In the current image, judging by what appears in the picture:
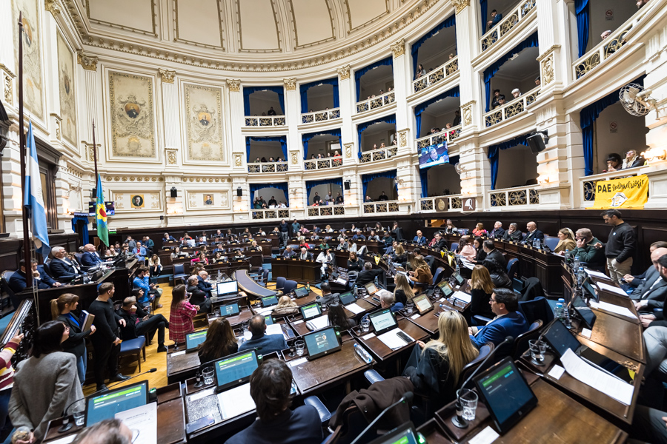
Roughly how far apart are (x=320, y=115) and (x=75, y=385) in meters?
17.9

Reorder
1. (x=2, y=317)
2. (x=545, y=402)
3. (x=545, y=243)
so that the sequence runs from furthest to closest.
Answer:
1. (x=545, y=243)
2. (x=2, y=317)
3. (x=545, y=402)

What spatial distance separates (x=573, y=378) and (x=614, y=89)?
24.0 ft

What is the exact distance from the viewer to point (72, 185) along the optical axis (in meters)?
11.8

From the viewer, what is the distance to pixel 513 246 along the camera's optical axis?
7.16 meters

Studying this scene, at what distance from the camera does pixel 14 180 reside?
7211 mm

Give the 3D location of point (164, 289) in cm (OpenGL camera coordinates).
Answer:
(-602, -241, -1027)

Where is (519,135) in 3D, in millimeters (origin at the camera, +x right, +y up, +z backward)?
(6200, 2872, -9609)

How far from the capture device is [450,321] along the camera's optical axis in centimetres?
249

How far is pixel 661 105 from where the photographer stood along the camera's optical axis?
4.96 meters

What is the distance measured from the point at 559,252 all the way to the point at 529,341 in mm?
4512

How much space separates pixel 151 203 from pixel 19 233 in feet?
32.5

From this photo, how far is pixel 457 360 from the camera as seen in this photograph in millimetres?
2441

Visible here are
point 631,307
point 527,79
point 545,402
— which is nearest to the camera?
point 545,402

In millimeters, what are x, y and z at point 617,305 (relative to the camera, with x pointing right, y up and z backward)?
(3198, -938, -3250)

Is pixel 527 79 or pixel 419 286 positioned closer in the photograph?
pixel 419 286

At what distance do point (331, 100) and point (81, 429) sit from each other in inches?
862

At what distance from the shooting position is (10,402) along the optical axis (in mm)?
2340

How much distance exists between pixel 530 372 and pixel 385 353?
4.12ft

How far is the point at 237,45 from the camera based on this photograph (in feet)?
60.7

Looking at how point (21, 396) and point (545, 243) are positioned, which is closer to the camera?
point (21, 396)

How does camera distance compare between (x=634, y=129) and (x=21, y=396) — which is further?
(x=634, y=129)

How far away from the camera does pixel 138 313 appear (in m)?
5.46
